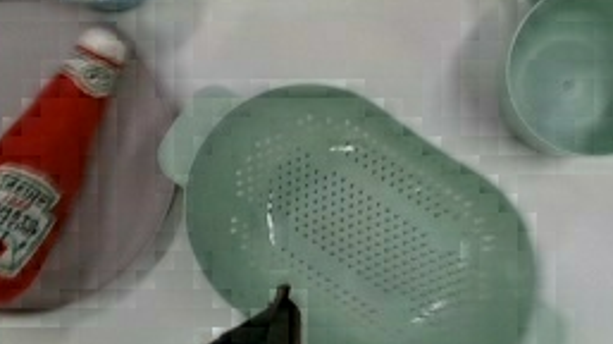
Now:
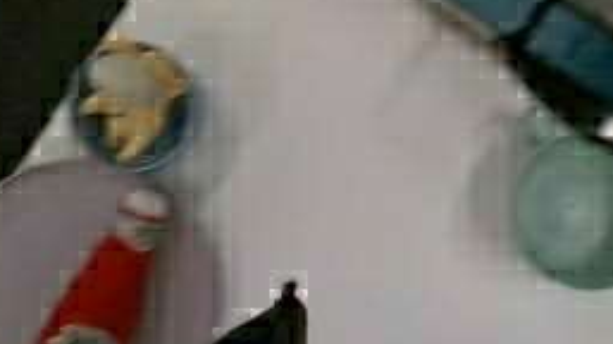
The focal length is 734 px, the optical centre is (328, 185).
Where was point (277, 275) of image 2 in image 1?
out of view
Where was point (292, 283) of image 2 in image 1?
out of view
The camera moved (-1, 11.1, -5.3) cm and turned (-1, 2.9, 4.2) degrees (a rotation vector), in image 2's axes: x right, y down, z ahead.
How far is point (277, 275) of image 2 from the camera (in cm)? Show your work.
Match in image 1: out of view, so can't triangulate
Depth by eye ≈ 61.0 cm
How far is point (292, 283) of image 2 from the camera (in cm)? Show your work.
Match in image 1: out of view, so can't triangulate
Depth by eye ≈ 60.8 cm
